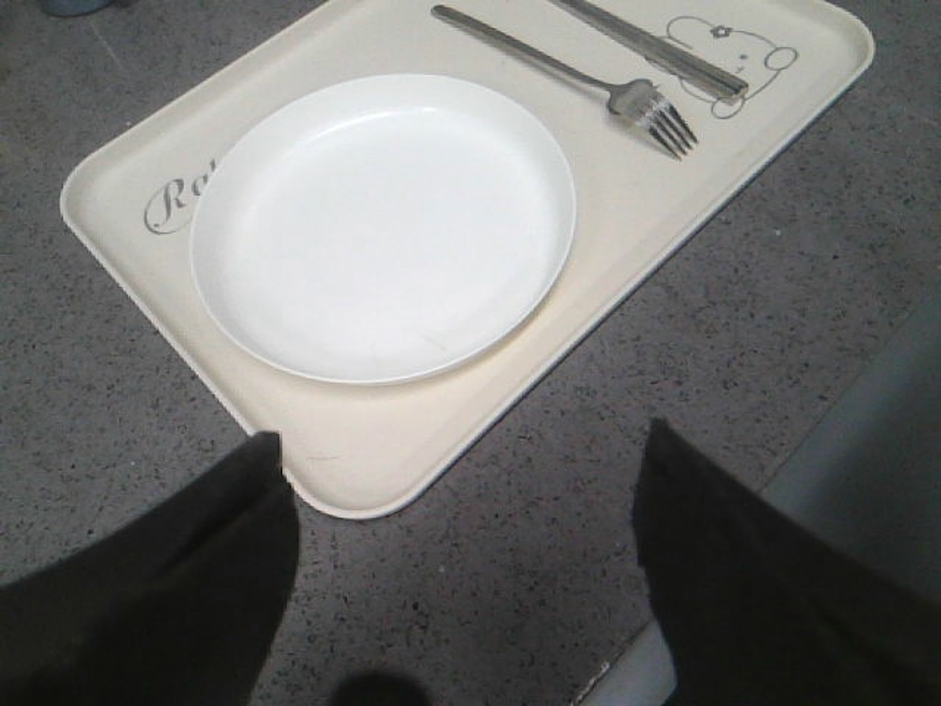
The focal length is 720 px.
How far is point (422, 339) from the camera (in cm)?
32.8
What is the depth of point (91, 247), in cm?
36.6
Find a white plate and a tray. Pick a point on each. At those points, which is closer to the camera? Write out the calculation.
White plate: at (384, 227), depth ≈ 36.4 cm
Tray: at (368, 447), depth ≈ 30.5 cm
Depths: 30.5 < 36.4
Answer: tray
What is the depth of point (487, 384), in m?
0.315
